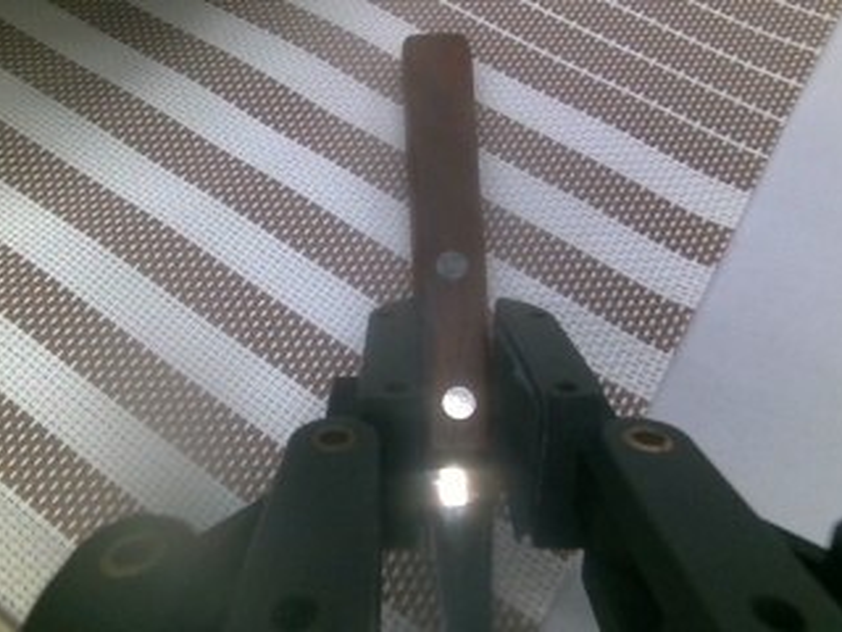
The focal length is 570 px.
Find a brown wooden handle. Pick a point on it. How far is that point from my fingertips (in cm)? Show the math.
Where the fingertips would meet: pixel (449, 348), depth ~ 11.2 cm
Brown wooden handle: pixel (448, 254), depth ~ 9.7 cm
Forward = object depth - fingertip depth = 9.7 - 11.2 = -1.5 cm
Right of the fingertips ~ -0.1 cm
Down from the fingertips ~ -1.7 cm
Straight-line distance = sqrt(forward**2 + right**2 + down**2) = sqrt((-1.5)**2 + (-0.1)**2 + (-1.7)**2) = 2.3 cm
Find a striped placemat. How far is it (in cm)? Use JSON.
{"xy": [127, 214], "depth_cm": 12.3}
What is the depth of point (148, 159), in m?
0.128
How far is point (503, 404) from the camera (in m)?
0.084
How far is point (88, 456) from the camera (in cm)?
10.5
